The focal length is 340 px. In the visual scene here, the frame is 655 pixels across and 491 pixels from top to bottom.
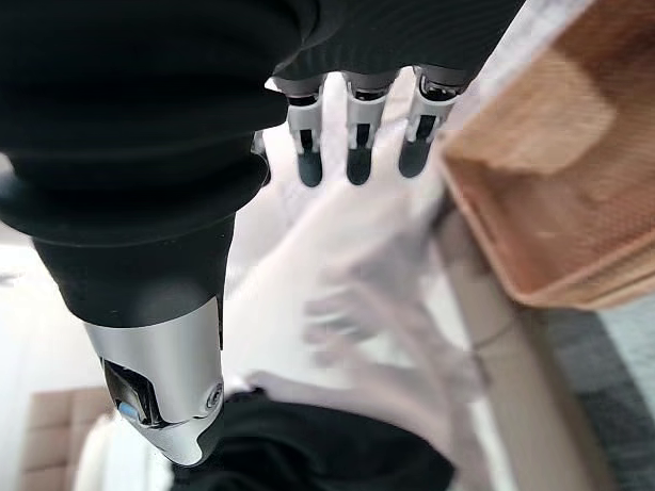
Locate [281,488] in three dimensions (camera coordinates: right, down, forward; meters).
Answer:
(-0.048, 0.255, 0.339)

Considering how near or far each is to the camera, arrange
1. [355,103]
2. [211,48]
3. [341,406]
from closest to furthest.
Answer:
[211,48] → [355,103] → [341,406]

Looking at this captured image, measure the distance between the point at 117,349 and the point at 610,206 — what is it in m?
0.56

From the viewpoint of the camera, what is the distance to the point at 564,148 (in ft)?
1.65

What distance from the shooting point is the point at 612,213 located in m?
0.45

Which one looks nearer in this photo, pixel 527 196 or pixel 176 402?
pixel 176 402

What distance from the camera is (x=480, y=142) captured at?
55.2 cm

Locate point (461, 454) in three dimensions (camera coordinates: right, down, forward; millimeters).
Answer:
(155, 242, 385)

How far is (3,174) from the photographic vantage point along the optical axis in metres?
0.04

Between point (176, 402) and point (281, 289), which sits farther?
point (281, 289)

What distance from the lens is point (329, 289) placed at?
1.483 ft

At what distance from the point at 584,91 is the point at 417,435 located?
1.660 ft

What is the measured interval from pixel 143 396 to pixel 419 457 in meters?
0.35

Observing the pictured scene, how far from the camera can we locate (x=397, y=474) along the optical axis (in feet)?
1.08

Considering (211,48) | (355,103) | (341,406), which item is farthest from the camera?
(341,406)

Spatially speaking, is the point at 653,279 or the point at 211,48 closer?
the point at 211,48

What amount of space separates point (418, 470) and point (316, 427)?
0.363 feet

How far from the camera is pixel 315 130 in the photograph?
0.16 m

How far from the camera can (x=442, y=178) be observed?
0.54 metres

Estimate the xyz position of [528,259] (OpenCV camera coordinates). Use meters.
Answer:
(0.271, 0.020, 0.471)

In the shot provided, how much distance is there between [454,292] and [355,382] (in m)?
0.19

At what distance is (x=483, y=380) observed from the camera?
0.43 m

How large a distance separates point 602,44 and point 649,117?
0.371 feet
